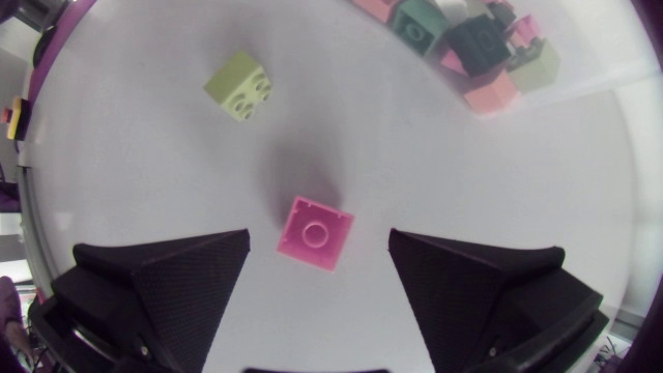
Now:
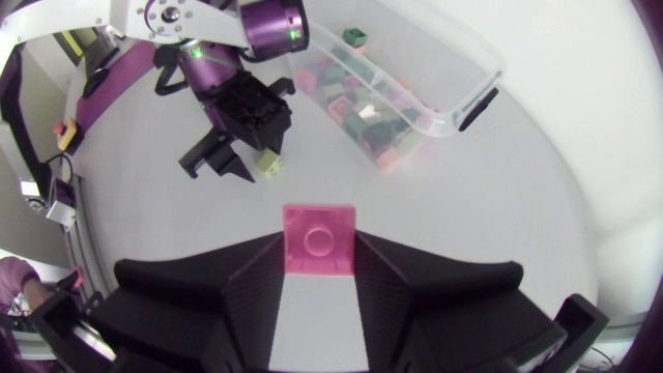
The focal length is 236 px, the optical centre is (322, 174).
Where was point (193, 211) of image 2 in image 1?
[122, 200]
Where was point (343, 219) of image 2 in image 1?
moved
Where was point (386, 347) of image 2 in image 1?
on the gripper
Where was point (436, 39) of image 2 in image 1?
out of view
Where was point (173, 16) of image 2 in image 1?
out of view
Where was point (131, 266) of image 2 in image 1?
on the gripper
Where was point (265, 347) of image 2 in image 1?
on the gripper
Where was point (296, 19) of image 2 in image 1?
out of view
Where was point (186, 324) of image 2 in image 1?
on the gripper
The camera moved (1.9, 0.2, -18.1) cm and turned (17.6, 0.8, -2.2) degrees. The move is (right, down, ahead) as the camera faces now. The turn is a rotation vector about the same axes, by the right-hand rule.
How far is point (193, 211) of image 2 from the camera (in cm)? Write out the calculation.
Match in image 1: (122, 200)
Lens distortion: too large to triangulate
Depth ≈ 31.0 cm
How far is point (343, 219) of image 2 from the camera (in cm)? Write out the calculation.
Match in image 1: it moved, so can't triangulate
Depth ≈ 10.6 cm
